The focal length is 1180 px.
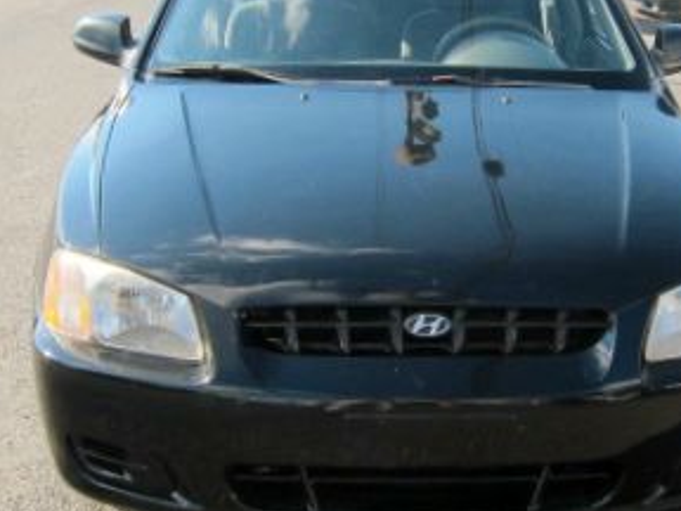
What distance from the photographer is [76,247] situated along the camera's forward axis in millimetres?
2603

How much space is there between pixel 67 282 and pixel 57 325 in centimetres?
9

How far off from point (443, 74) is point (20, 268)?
2.15m

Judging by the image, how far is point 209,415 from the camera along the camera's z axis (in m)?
2.33

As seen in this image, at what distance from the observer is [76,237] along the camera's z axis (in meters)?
2.63

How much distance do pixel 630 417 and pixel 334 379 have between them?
0.59m

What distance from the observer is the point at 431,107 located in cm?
315

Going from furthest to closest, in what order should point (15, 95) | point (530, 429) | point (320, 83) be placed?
point (15, 95) > point (320, 83) > point (530, 429)

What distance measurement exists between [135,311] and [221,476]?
1.24ft

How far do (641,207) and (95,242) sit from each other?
3.98 ft

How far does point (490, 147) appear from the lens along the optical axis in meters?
2.89

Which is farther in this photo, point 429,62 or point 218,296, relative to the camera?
point 429,62

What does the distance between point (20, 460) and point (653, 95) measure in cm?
203

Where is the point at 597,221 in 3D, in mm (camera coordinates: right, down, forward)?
(563, -75, 2550)

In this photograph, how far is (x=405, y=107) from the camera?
315cm

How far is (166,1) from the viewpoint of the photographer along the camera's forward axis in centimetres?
378

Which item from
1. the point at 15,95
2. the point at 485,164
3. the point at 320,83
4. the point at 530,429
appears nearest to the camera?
the point at 530,429

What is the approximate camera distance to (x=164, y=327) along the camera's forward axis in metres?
2.42

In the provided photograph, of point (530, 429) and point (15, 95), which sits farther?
point (15, 95)

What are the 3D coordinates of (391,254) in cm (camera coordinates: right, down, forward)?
(10, 0, 241)

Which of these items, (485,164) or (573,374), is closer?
(573,374)

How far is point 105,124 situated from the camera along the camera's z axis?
321 centimetres

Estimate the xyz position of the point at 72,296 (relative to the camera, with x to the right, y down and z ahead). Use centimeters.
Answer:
(-56, 9, 254)
